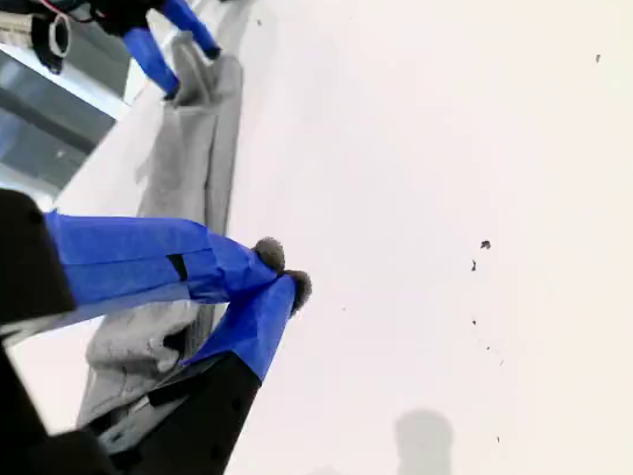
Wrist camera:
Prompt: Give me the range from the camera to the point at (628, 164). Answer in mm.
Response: Estimated at 165 mm.

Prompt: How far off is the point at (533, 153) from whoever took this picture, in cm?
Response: Maybe 19.4 cm.

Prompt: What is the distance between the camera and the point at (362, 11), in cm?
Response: It's 35.4 cm away.

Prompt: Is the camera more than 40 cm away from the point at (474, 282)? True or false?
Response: false

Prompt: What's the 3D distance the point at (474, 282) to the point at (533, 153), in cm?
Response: Around 5.4 cm, point to point.

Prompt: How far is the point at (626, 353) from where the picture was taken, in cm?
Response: Looks like 14.2 cm.

